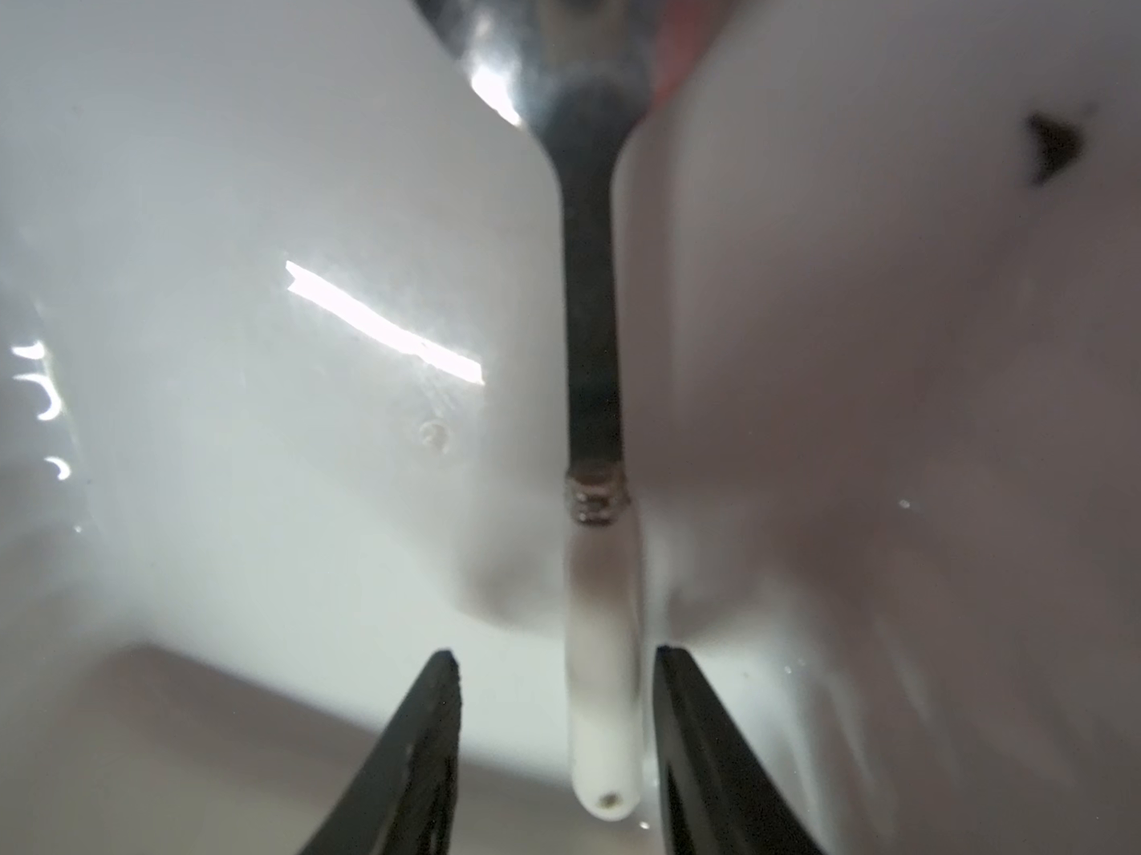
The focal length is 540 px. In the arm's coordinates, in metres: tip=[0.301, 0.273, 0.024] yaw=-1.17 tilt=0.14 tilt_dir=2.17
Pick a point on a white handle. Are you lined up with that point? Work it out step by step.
White handle: at (616, 776)
Spot straight below the gripper: (560, 689)
Error right in the image: about 0.011 m
Error up in the image: about -0.015 m
Image right, in the arm's axes = (cos(yaw), sin(yaw)) = (cos(-1.17), sin(-1.17)) = (0.390, -0.921)
Image up, in the arm's axes = (-sin(yaw), cos(yaw)) = (0.921, 0.390)
Move = error right * image right + error up * image up = 0.011 * (0.390, -0.921) + (-0.015) * (0.921, 0.390) = (-0.010, -0.016) m
Target = tip + move = (0.301, 0.273) + (-0.010, -0.016) = (0.291, 0.257) m
Length of the move = sqrt((-0.010)^2 + (-0.016)^2) = 0.019 m
Lined up (within 0.02 m)? 0.019 < 0.02, so yes
